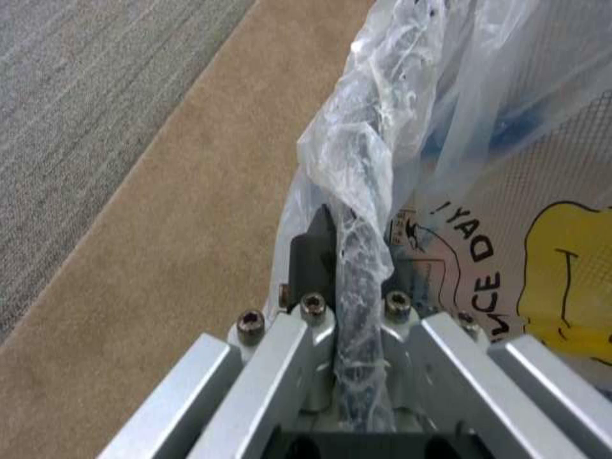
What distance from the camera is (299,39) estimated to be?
0.801 metres

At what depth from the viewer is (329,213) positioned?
126 mm

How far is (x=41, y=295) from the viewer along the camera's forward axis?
0.415 metres

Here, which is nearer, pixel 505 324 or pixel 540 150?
pixel 540 150

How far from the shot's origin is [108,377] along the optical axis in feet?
1.315

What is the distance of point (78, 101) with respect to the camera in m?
0.552

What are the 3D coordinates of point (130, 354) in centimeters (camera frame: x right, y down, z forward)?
(-24.1, 12.7, 41.9)

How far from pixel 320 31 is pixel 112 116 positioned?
0.542 meters

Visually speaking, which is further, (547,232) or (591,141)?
(547,232)

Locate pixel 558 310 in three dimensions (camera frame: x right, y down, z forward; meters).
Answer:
(0.165, 0.040, 0.204)

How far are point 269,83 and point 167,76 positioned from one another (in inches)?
8.37

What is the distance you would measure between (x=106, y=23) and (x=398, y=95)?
74.5 centimetres

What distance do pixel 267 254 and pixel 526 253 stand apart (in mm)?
388

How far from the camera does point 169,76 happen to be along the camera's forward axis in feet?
2.072

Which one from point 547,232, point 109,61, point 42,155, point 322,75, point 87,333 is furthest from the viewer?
point 322,75

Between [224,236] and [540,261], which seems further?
[224,236]

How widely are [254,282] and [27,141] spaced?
16.07 inches

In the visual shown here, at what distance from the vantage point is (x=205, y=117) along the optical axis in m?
0.614

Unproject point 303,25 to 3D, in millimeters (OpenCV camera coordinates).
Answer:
(-10, -408, 829)

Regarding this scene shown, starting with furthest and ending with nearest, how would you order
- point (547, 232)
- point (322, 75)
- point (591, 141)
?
point (322, 75) → point (547, 232) → point (591, 141)

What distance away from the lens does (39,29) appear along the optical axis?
59.0 centimetres

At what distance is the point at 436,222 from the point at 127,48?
0.668m

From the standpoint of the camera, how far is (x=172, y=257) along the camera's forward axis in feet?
1.597
